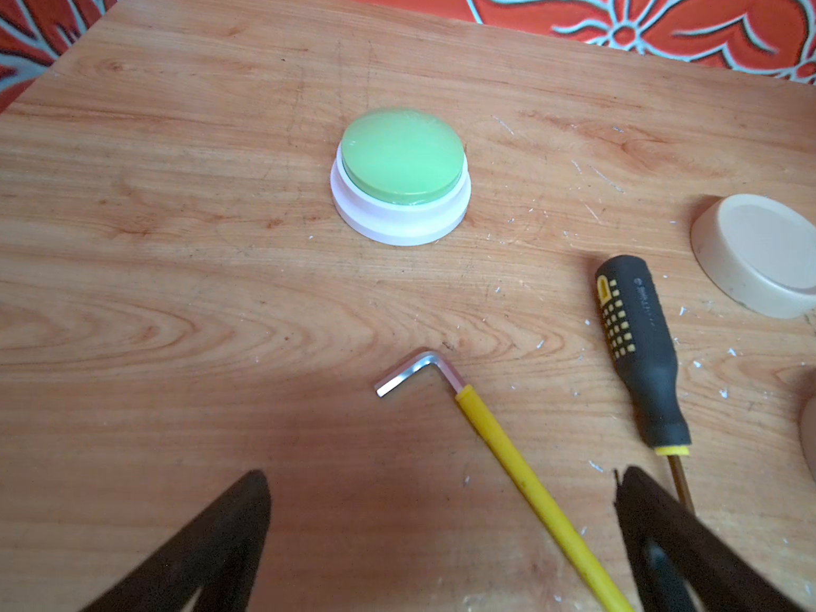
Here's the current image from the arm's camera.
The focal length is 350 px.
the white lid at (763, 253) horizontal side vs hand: Right
